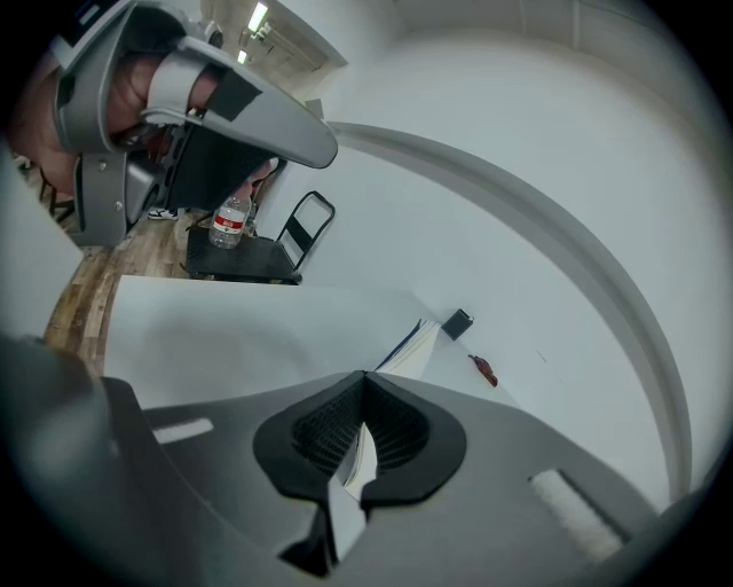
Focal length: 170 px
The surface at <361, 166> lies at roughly 171 centimeters from the camera.
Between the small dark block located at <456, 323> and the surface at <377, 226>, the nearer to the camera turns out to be the small dark block located at <456, 323>.
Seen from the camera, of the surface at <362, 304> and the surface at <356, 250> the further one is the surface at <356, 250>.
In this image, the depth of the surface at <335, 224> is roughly 190 centimeters.
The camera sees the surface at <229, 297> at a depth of 31 centimeters.
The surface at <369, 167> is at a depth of 164 centimeters.
